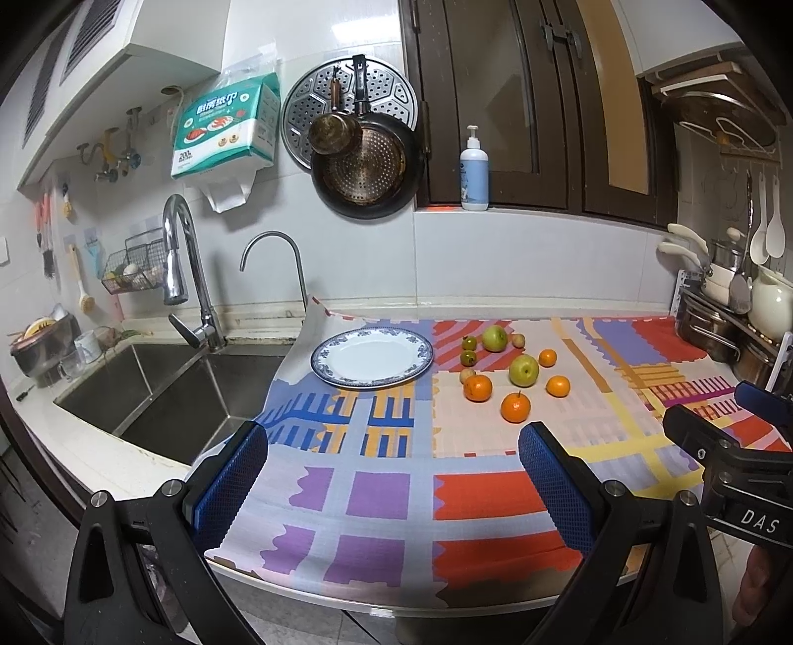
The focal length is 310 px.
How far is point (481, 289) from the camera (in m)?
0.645
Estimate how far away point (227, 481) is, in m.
0.074
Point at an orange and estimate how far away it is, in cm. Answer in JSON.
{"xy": [516, 406], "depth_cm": 36.6}
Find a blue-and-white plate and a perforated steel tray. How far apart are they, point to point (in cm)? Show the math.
Blue-and-white plate: at (372, 356), depth ≈ 55.5 cm
Perforated steel tray: at (392, 95), depth ≈ 47.0 cm
Offset in the image plane ≈ 52.3 cm
Depth offset = 55.5 − 47.0 = 8.5 cm
Distance = √(offset in the image plane² + depth offset²) = √(52.3² + 8.5²) = 53.0 cm
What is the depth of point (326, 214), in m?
0.603
